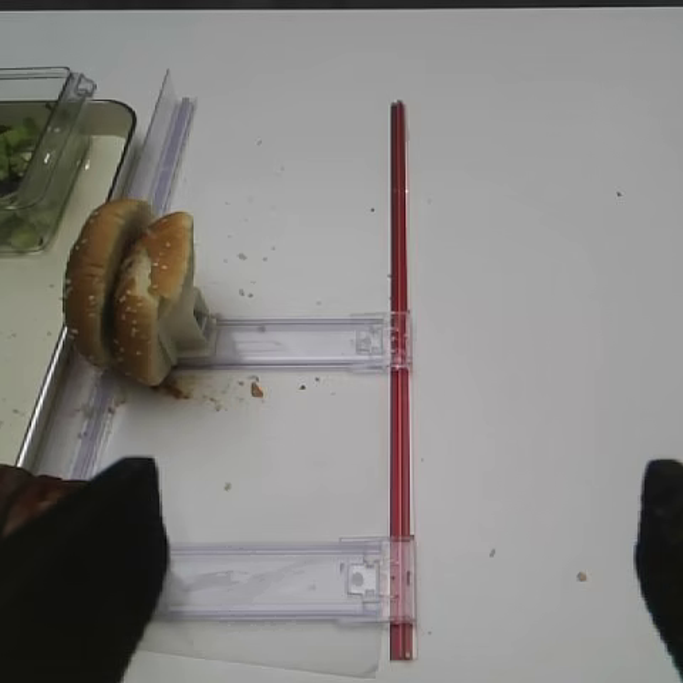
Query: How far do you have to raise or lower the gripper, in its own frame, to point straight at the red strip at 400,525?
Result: Down by 14.6 centimetres
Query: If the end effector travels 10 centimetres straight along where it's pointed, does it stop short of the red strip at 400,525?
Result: Yes
